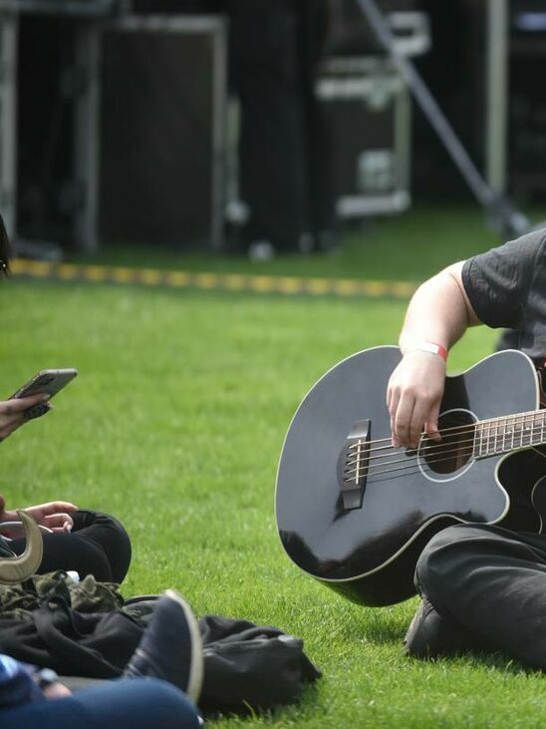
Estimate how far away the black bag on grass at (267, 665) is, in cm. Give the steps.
Edges: (204, 672), (321, 673)
Real span ≈ 25.5 cm
Span in the image = √((321 − 204)² + (673 − 672)²) = 117 px
Focal length ≈ 3660 px
Distance from the camera = focal length × real span / span in the image = 3660 × 25.5 / 117 = 797.7 cm
